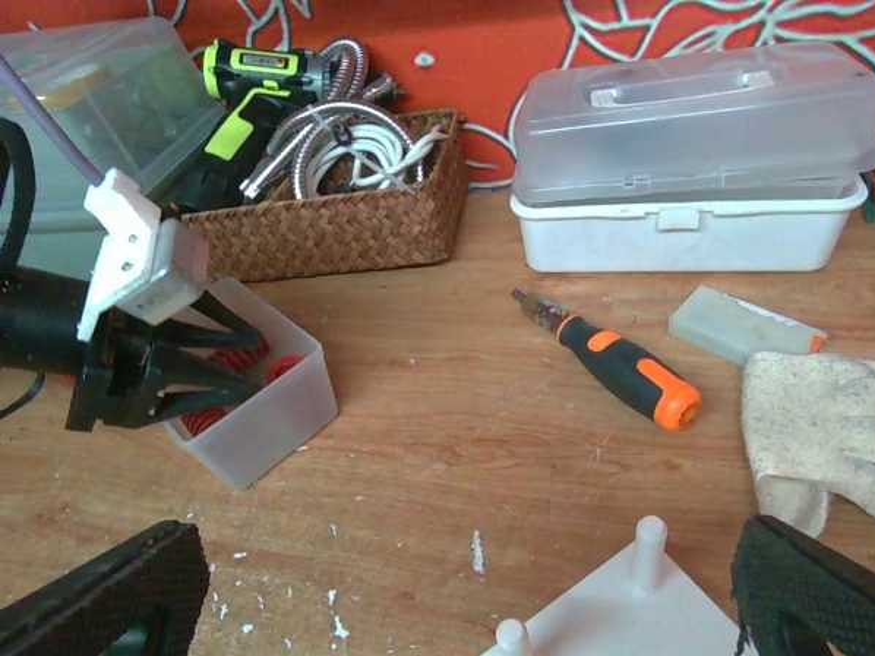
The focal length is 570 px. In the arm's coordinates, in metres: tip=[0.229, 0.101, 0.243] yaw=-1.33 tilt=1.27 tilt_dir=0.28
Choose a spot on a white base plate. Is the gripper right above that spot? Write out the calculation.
White base plate: at (666, 645)
Where the gripper would land: below the picture
Error right in the picture ≈ 0.067 m
Error up in the picture ≈ 0.054 m
Picture right, in the arm's axes = (cos(yaw), sin(yaw)) = (cos(-1.33), sin(-1.33)) = (0.238, -0.971)
Picture up, in the arm's axes = (-sin(yaw), cos(yaw)) = (0.971, 0.238)
Move = error right · picture right + error up · picture up = 0.067 · (0.238, -0.971) + 0.054 · (0.971, 0.238) = (0.068, -0.052) m
Goal = tip + move = (0.229, 0.101) + (0.068, -0.052) = (0.297, 0.049) m
Length of the move = √(0.068² + (-0.052)²) = 0.086 m
Lined up (within 0.02 m)? 0.086 ≥ 0.02, so no
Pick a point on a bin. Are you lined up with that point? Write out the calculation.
Bin: at (271, 418)
Where the gripper would land: below the picture
Error right in the picture ≈ -0.162 m
Error up in the picture ≈ 0.194 m
Picture right, in the arm's axes = (cos(yaw), sin(yaw)) = (cos(-1.33), sin(-1.33)) = (0.238, -0.971)
Picture up, in the arm's axes = (-sin(yaw), cos(yaw)) = (0.971, 0.238)
Move = error right · picture right + error up · picture up = -0.162 · (0.238, -0.971) + 0.194 · (0.971, 0.238) = (0.150, 0.203) m
Goal = tip + move = (0.229, 0.101) + (0.150, 0.203) = (0.379, 0.304) m
Length of the move = √(0.150² + 0.203²) = 0.252 m
Lined up (within 0.02 m)? 0.252 ≥ 0.02, so no
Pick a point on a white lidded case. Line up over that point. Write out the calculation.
White lidded case: at (688, 147)
Where the gripper would land: below the picture
Error right in the picture ≈ 0.144 m
Error up in the picture ≈ 0.358 m
Picture right, in the arm's axes = (cos(yaw), sin(yaw)) = (cos(-1.33), sin(-1.33)) = (0.238, -0.971)
Picture up, in the arm's axes = (-sin(yaw), cos(yaw)) = (0.971, 0.238)
Move = error right · picture right + error up · picture up = 0.144 · (0.238, -0.971) + 0.358 · (0.971, 0.238) = (0.382, -0.055) m
Goal = tip + move = (0.229, 0.101) + (0.382, -0.055) = (0.611, 0.046) m
Length of the move = √(0.382² + (-0.055)²) = 0.386 m
Lined up to begin with (within 0.02 m)? 0.386 ≥ 0.02, so no
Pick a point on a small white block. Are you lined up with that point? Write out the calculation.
Small white block: at (745, 327)
Where the gripper would land: below the picture
Error right in the picture ≈ 0.171 m
Error up in the picture ≈ 0.265 m
Picture right, in the arm's axes = (cos(yaw), sin(yaw)) = (cos(-1.33), sin(-1.33)) = (0.238, -0.971)
Picture up, in the arm's axes = (-sin(yaw), cos(yaw)) = (0.971, 0.238)
Move = error right · picture right + error up · picture up = 0.171 · (0.238, -0.971) + 0.265 · (0.971, 0.238) = (0.298, -0.103) m
Goal = tip + move = (0.229, 0.101) + (0.298, -0.103) = (0.527, -0.002) m
Length of the move = √(0.298² + (-0.103)²) = 0.315 m
Lined up (within 0.02 m)? 0.315 ≥ 0.02, so no
